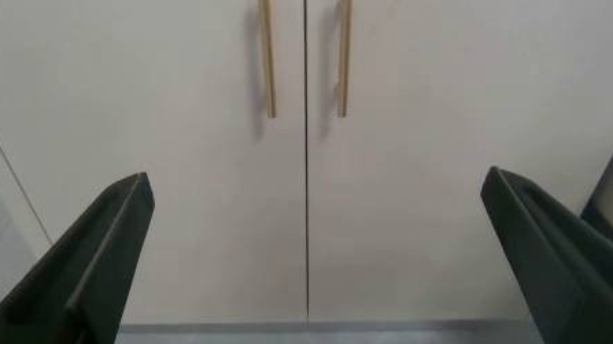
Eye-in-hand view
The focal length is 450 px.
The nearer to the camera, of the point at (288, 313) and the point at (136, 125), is the point at (136, 125).
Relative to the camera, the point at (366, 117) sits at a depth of 21.6 in.
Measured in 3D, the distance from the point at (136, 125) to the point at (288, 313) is 17.1 in.
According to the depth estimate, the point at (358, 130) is 22.0 in from the camera.
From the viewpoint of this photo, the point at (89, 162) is 22.5 in away.
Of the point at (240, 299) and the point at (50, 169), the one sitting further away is the point at (240, 299).
